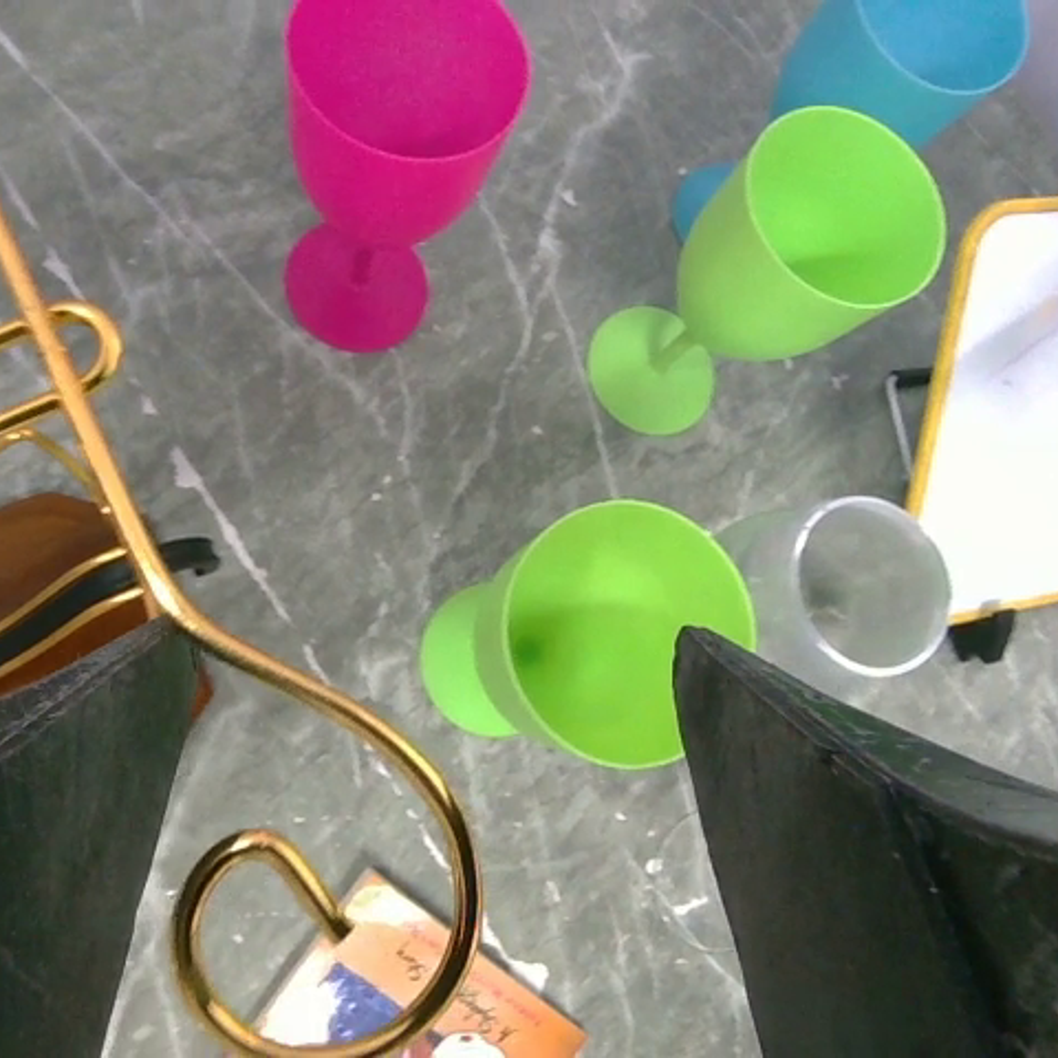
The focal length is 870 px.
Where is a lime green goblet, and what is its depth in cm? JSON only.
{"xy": [823, 232], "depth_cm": 37.1}
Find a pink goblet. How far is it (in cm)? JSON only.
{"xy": [406, 89], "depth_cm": 34.4}
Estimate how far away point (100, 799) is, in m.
0.110
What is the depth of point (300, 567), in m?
0.414
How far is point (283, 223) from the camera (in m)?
0.446
